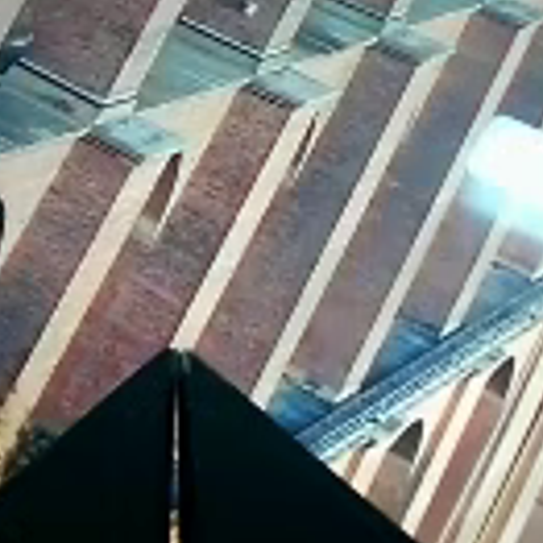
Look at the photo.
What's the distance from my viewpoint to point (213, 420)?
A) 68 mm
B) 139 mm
B
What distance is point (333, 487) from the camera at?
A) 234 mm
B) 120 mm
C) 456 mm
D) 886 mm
B
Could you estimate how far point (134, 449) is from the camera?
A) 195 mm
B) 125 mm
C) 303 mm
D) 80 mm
B
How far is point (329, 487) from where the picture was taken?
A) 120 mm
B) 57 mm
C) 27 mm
A
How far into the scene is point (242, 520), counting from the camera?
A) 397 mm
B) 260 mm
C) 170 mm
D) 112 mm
D
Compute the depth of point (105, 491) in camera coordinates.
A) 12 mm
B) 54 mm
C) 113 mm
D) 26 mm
C
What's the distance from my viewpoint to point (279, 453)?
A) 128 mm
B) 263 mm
A
